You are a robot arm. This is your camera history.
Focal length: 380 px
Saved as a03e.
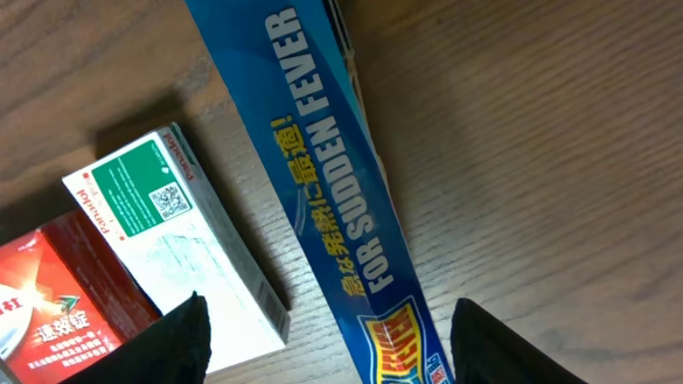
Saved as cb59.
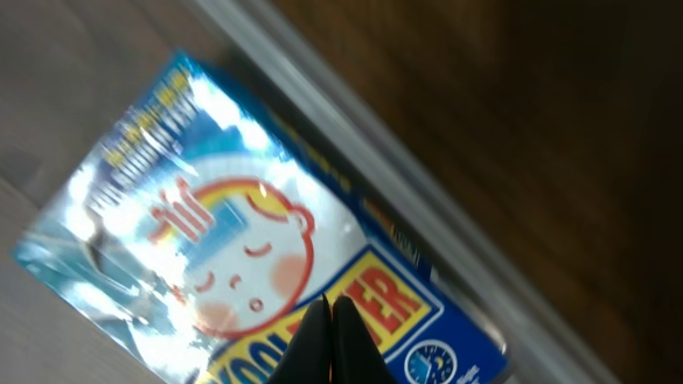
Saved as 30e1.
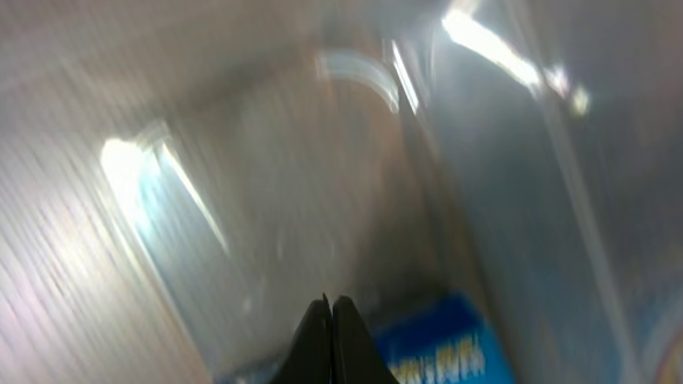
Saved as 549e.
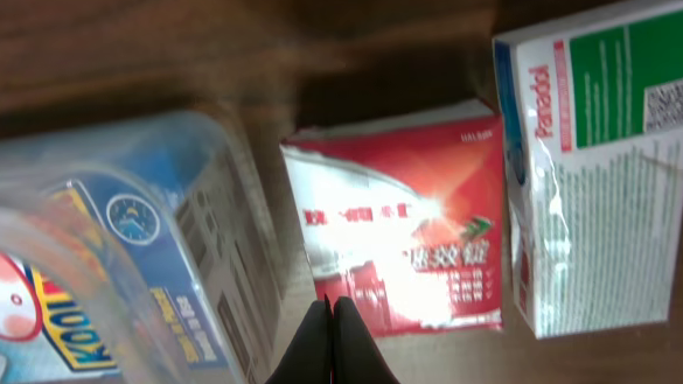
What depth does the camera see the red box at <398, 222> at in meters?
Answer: 0.129 m.
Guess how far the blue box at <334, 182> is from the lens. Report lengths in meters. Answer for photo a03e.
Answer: 0.074 m.
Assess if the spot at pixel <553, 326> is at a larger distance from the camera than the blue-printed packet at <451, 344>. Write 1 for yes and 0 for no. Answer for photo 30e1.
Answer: 1
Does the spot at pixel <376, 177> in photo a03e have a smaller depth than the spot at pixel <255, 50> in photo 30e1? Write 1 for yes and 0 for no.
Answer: 1
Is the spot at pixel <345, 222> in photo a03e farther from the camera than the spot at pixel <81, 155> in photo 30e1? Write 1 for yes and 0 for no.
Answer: 0
